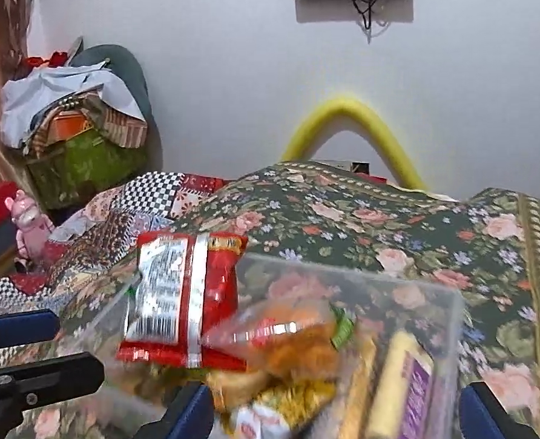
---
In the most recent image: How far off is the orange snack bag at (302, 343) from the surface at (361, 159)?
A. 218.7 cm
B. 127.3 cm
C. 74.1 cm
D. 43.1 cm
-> B. 127.3 cm
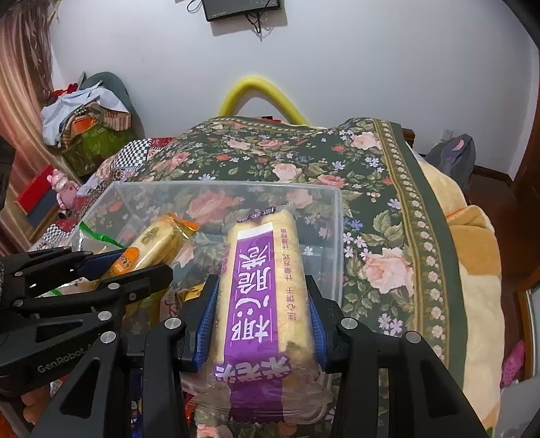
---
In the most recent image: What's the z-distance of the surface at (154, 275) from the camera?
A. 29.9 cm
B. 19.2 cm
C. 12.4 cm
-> C. 12.4 cm
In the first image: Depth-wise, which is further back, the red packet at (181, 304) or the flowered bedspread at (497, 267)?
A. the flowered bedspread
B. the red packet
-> A. the flowered bedspread
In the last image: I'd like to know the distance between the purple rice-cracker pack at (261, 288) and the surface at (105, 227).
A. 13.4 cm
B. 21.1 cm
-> B. 21.1 cm
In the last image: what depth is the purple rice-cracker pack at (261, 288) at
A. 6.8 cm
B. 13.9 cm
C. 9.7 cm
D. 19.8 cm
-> C. 9.7 cm
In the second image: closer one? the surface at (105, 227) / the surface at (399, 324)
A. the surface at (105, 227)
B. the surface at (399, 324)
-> B. the surface at (399, 324)
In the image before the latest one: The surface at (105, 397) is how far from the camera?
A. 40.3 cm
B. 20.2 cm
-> B. 20.2 cm
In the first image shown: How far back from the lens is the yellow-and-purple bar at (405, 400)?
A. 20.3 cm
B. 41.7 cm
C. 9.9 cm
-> A. 20.3 cm
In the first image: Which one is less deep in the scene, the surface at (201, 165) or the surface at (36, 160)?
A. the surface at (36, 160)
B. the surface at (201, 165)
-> A. the surface at (36, 160)
